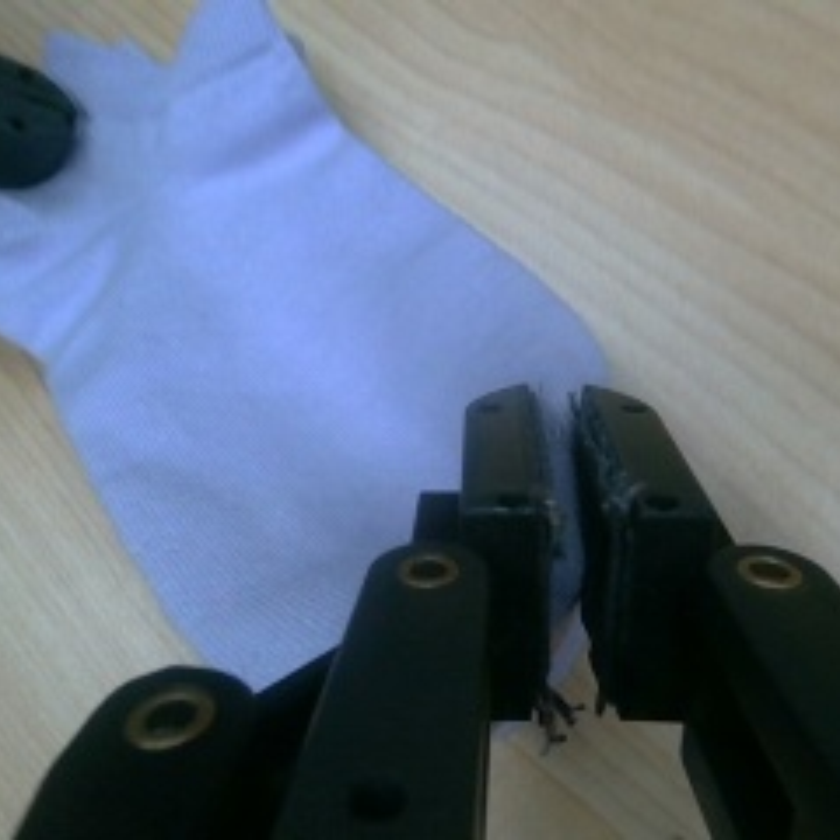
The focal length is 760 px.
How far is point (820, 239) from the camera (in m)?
0.169
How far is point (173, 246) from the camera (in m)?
0.171
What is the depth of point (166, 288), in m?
0.168
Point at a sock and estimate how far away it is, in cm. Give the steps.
Pixel: (264, 316)
Endpoints: (82, 454), (379, 157)
Apparent span = √((379 - 82)² + (454 - 157)²) = 420 px
Actual span ≈ 9.2 cm
Distance = focal length × actual span / apparent span = 760 × 9.2 / 420 = 16.6 cm
